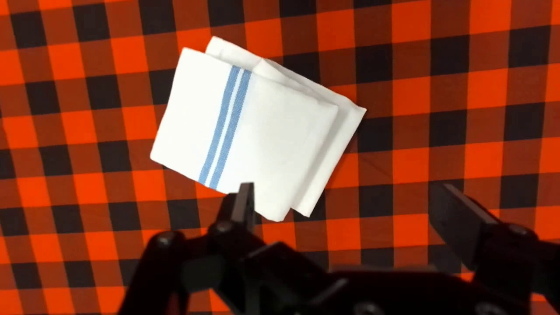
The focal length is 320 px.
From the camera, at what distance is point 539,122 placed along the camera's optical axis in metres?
0.360

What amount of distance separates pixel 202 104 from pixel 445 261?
1.161 feet

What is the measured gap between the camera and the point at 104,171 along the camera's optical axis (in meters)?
0.417

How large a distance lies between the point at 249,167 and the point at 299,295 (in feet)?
0.981

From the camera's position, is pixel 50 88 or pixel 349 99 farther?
pixel 50 88

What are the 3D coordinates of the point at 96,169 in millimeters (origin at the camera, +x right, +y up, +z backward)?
(-239, -14, -417)

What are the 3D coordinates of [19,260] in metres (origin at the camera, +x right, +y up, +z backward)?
(-0.372, -0.146, -0.457)

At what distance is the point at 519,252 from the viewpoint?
3.85 inches

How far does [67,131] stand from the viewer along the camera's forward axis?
410mm

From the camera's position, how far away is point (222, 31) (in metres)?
0.369

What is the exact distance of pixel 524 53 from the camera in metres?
0.347

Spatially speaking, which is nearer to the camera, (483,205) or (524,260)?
(524,260)

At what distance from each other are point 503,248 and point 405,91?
295 millimetres

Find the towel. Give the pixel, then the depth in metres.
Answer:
[258, 129], 0.367 metres

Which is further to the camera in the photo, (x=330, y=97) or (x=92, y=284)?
(x=92, y=284)

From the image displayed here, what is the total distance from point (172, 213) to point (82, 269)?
0.534ft

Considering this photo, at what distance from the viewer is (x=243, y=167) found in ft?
1.233

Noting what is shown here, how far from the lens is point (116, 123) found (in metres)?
0.402
